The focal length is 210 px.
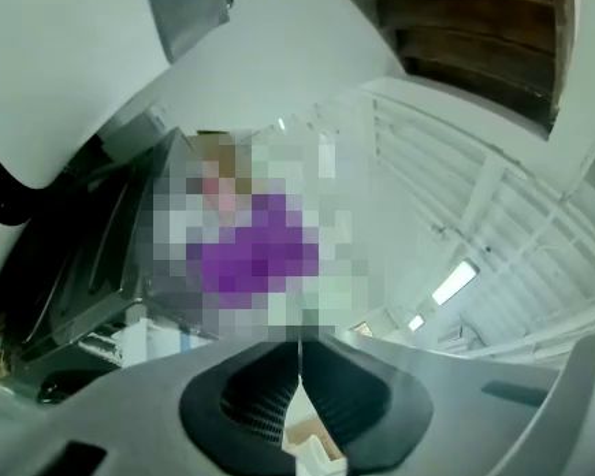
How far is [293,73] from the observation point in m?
1.21

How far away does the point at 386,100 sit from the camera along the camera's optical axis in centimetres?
165.9

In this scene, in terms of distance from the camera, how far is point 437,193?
2073 millimetres

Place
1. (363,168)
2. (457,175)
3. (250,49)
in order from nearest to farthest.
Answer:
(250,49) < (457,175) < (363,168)

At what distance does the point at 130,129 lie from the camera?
2.409 ft

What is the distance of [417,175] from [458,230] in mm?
833

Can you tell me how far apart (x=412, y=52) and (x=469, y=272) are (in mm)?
1944

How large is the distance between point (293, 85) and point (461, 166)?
1.64m

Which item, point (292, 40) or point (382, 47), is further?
point (382, 47)

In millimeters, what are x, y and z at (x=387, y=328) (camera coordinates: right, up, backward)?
(2351, -2395, -4976)

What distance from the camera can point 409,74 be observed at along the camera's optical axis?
1.36 metres

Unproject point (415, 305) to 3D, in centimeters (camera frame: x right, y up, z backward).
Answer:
(236.7, -138.9, -379.5)

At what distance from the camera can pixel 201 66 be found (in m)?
0.97

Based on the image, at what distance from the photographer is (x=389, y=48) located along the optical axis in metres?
1.19

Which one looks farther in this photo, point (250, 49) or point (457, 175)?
point (457, 175)

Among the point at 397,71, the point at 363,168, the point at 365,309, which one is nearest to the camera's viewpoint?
the point at 397,71

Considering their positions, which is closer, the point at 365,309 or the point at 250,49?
the point at 250,49

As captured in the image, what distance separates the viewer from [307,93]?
1.39 meters

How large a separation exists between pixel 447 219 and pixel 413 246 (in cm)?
106.4

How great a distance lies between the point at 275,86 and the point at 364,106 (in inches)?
56.87

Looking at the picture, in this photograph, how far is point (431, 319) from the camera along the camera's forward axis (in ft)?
11.22

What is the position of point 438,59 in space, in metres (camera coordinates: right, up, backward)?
(0.965, 1.180, -0.943)

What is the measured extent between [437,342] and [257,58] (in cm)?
495.0
